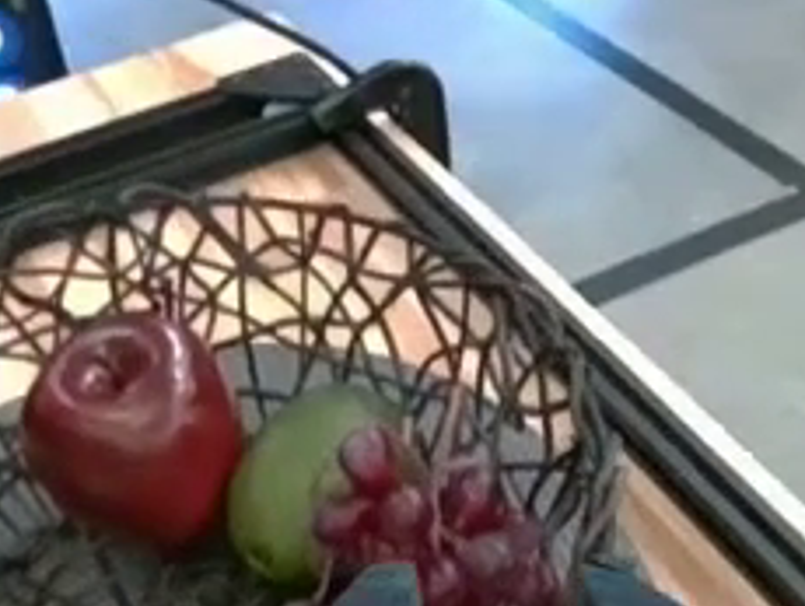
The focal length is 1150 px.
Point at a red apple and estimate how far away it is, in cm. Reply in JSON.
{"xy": [131, 422], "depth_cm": 39.7}
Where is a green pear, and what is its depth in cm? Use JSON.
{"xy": [302, 481], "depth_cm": 39.5}
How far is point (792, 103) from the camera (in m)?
2.264
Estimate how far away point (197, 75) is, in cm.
76.8
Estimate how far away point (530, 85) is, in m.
2.413
